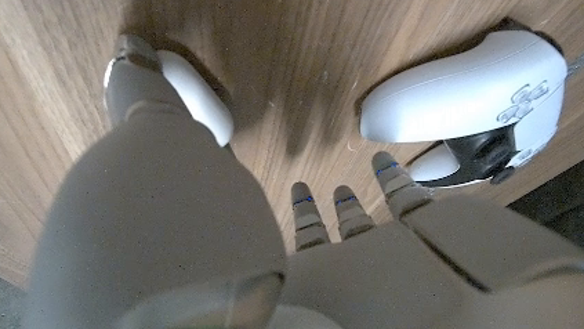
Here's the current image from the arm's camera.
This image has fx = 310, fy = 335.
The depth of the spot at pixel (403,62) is 0.191 meters.
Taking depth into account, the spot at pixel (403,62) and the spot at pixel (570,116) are 0.255 meters apart.
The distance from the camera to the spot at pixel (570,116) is 0.327 meters.
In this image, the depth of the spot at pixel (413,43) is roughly 0.180 meters.
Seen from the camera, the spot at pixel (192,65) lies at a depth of 0.148 meters.
